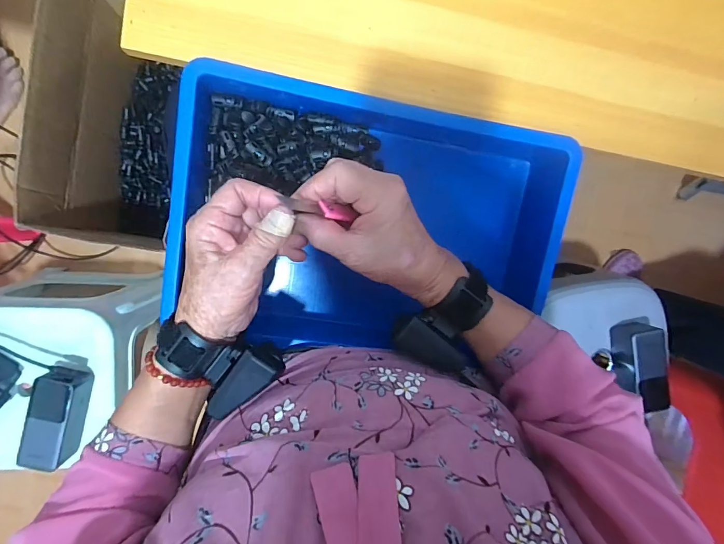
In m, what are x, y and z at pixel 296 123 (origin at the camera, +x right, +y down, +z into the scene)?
(-0.064, -0.145, 0.371)

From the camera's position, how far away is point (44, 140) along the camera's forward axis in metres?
0.531

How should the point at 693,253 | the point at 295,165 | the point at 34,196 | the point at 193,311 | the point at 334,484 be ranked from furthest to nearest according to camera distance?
1. the point at 693,253
2. the point at 34,196
3. the point at 295,165
4. the point at 193,311
5. the point at 334,484

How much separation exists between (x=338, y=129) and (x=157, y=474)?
0.338m

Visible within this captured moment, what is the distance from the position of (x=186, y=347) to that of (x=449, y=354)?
0.216 m

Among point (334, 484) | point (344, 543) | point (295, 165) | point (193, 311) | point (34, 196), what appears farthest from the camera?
point (34, 196)

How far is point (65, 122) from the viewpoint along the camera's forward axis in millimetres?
567

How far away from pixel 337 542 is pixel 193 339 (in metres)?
0.166

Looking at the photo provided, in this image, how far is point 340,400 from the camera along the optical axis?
0.973ft

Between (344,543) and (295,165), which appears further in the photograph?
(295,165)

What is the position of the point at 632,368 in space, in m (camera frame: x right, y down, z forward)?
(0.421, 0.150, 0.592)

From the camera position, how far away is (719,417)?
71.3cm

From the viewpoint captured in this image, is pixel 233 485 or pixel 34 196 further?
pixel 34 196

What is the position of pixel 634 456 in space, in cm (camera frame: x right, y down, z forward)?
(19.9, 13.5, 27.8)

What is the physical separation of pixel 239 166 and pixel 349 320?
7.87 inches

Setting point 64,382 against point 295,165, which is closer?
point 295,165

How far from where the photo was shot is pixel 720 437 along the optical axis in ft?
2.340

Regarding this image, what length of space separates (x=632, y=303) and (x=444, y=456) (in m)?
0.545

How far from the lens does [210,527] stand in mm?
234

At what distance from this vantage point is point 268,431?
0.285 m

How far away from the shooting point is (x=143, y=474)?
292 mm

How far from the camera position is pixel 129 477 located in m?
0.288

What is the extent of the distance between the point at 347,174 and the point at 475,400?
212 mm
